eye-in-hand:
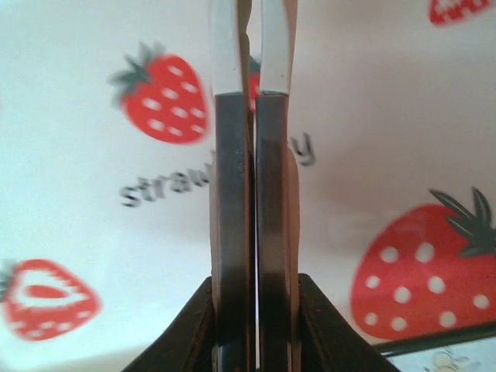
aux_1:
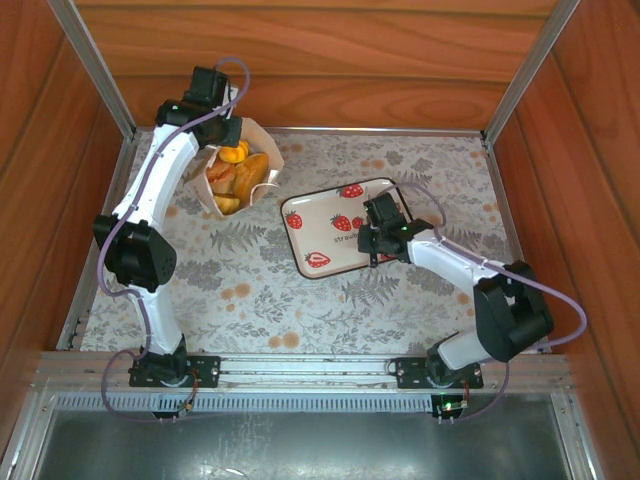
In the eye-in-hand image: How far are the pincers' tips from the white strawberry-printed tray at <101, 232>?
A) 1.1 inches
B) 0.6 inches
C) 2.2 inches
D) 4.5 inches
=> D
